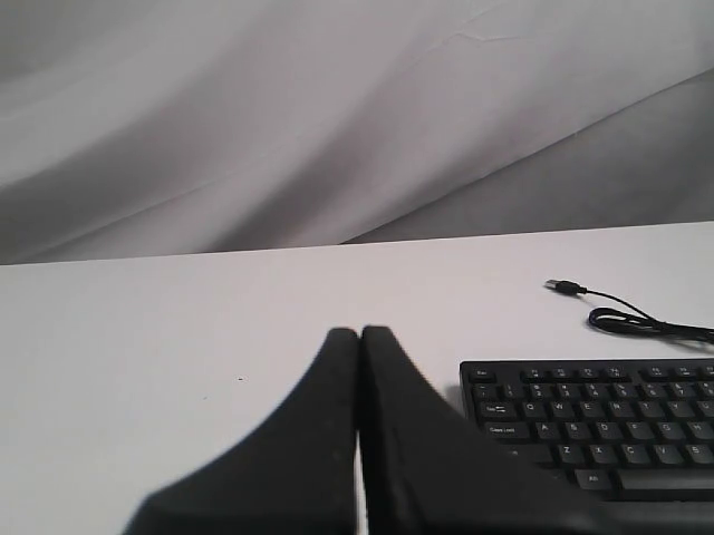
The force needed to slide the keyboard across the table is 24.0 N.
Judging by depth only, is the point at <687, 165> nearer to the viewer than the keyboard seen at <591, 414>? Return JSON.
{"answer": false}
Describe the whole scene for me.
A white table has a black keyboard on its right side, partly cut off by the edge of the view, with a bundled black USB cable behind it. Dark, blurry gripper fingers reach in from the bottom, and the left side of the table is mostly bare. Pale, draped fabric fills the background.
Please estimate how far the keyboard seen at <591, 414> lies from the point at <508, 93>. (in mm) Return JSON.
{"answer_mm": 465}
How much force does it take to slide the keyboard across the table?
24.0 N
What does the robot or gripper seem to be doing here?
Unclear; nothing is being gripped yet
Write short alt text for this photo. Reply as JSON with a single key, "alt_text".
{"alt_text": "A black keyboard and its coiled USB cable on a white table, with dark gripper fingers in the foreground and pale fabric behind."}
